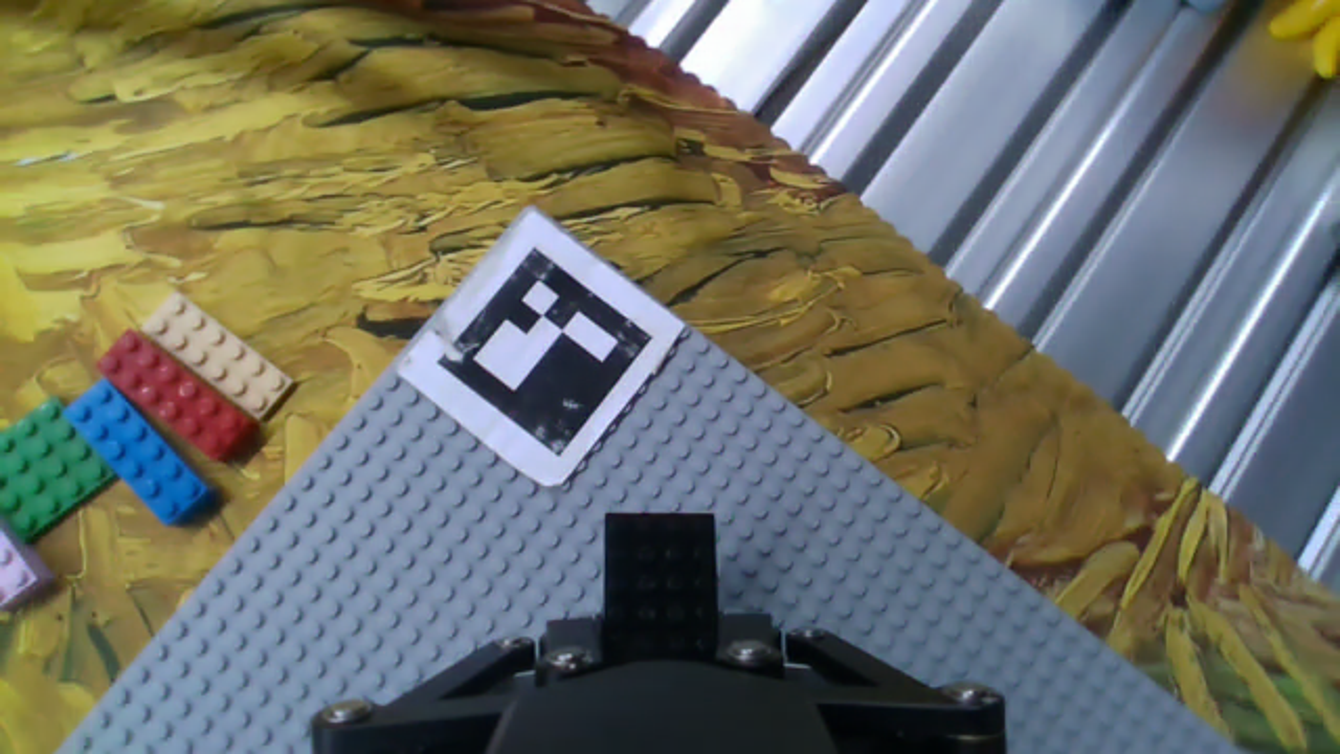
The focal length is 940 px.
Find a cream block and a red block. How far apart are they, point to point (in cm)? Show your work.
Cream block: pixel (214, 350), depth ≈ 29.8 cm
Red block: pixel (181, 394), depth ≈ 28.9 cm
Difference across the image ≈ 1.5 cm
Depth difference = 29.8 - 28.9 = 0.9 cm
Distance = √(difference across the image² + depth difference²) = √(1.5² + 0.9²) = 1.7 cm
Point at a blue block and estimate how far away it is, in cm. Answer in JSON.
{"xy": [139, 453], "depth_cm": 28.5}
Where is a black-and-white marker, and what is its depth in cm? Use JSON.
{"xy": [541, 342], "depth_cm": 30.9}
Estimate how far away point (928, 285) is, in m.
0.33
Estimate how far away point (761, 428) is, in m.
0.31
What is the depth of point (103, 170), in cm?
30.6
